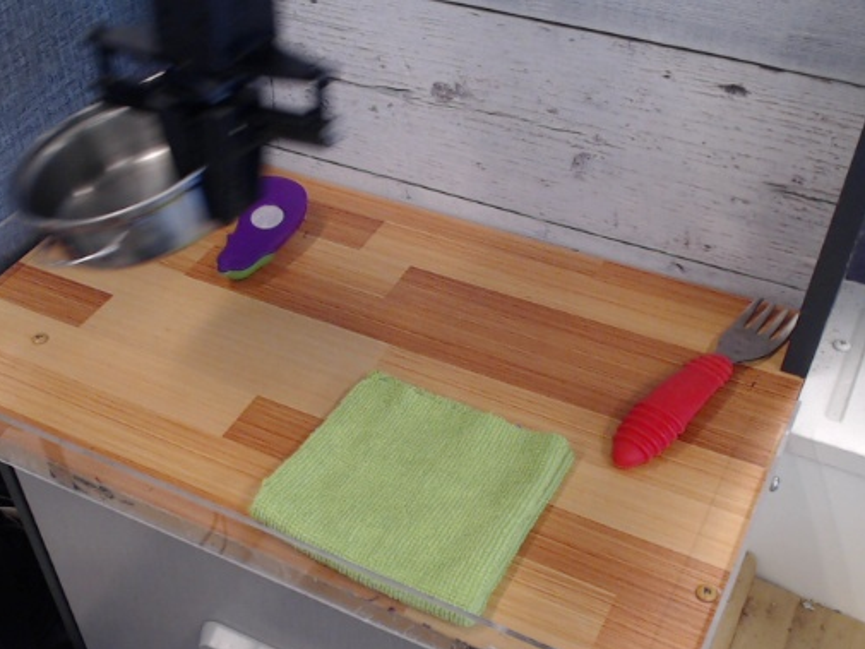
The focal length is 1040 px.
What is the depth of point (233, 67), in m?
0.376
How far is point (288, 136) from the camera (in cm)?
38.6
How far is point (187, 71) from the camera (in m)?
0.377
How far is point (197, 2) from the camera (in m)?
0.362
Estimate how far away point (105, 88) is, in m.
0.409
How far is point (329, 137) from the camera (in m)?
0.389
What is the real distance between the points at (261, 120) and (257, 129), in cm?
0.4
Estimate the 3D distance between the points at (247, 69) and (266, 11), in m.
0.033
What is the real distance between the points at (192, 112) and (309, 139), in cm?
5.0
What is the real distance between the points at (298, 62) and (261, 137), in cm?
3.1
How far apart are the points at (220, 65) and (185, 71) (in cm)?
1.3
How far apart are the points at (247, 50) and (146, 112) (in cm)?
5.0
